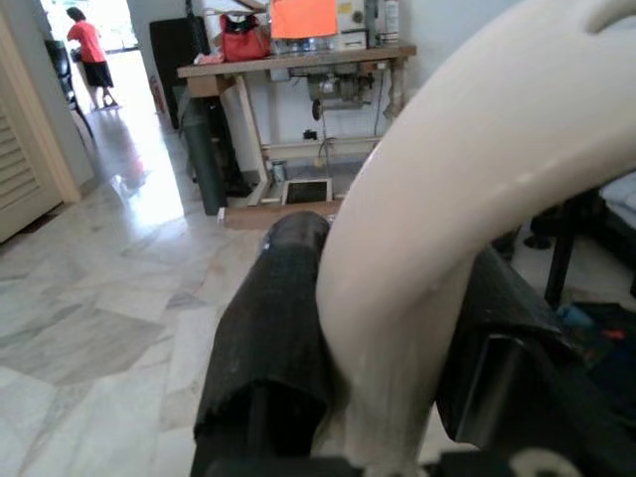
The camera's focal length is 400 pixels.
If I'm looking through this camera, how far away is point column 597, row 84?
I'd say 5.4 cm.
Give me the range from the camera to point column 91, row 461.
Roughly 92.6 cm from the viewpoint.
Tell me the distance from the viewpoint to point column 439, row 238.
About 6.6 cm from the camera.
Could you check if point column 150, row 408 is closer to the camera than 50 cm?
no
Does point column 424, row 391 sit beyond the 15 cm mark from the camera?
no
